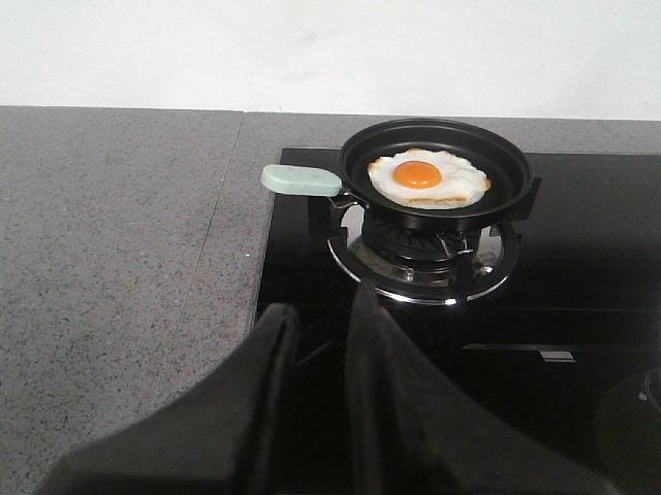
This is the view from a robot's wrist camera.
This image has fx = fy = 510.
Q: Depth check: is point <406, 444> in front of point <588, 377> from the camera's point of view?
A. Yes B. No
A: A.
Q: does point <261, 84> sit closer to the lens than point <60, 352> does
A. No B. Yes
A: A.
Q: Is point <45, 200> nearer to the camera than point <135, 135>, or the other way round?
A. point <45, 200> B. point <135, 135>
A: A.
Q: What's the camera's distance to point <523, 104>?
A. 68.2cm B. 32.8cm C. 47.3cm
A: A.
